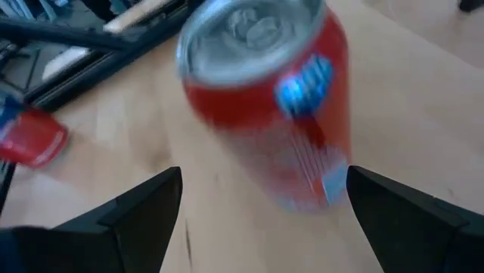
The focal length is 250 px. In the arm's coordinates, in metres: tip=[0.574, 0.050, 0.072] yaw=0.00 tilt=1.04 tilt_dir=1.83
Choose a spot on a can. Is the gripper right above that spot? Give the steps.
Can: pixel (265, 98)
Going straight down, the gripper lands at: (302, 221)
Error right in the image ≈ 0.013 m, after correcting for the viewing angle (in raw pixels, the point is left of the landing spot)
Error up in the image ≈ 0.011 m
Image right, in the arm's axes = (cos(yaw), sin(yaw)) = (cos(0.00), sin(0.00)) = (1.000, 0.000)
Image up, in the arm's axes = (-sin(yaw), cos(yaw)) = (0.000, 1.000)
Move = error right × image right + error up × image up = 0.013 × (1.000, 0.000) + 0.011 × (0.000, 1.000) = (0.013, 0.011) m
Target = tip + move = (0.574, 0.050) + (0.013, 0.011) = (0.587, 0.061) m
Distance to move = √(0.013² + 0.011²) = 0.017 m
Lined up (within 0.02 m)? 0.017 < 0.02, so yes
